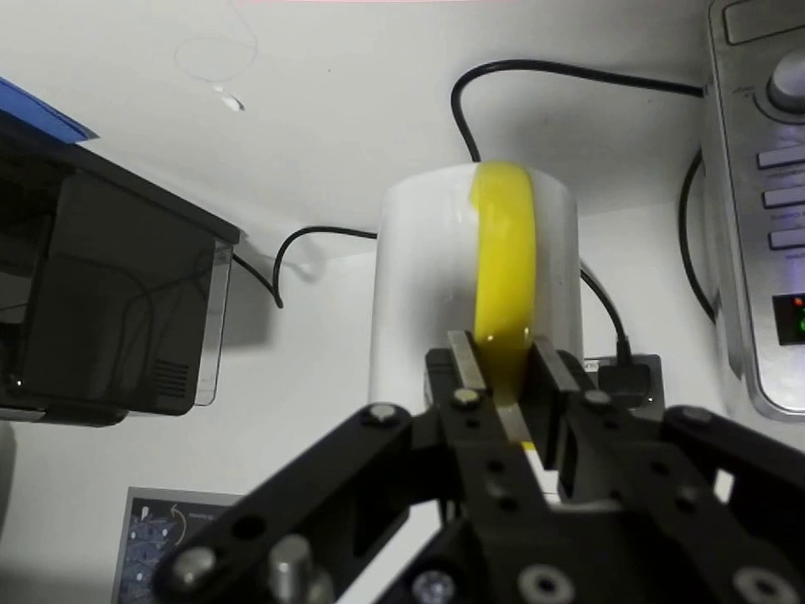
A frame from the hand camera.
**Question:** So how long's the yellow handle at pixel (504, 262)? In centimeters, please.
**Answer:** 7.2 centimeters

